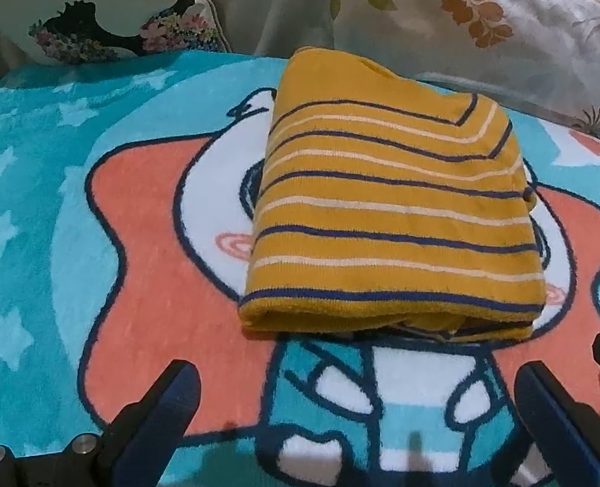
The camera is separated from point x=534, y=137 by 14.5 inches.
As far as I can tell, point x=244, y=227 is 11.2 inches from the camera.
The z-distance from the camera to point x=138, y=127 is 13.8 inches.
As far as I can tell, point x=230, y=460 is 7.6 inches from the camera.
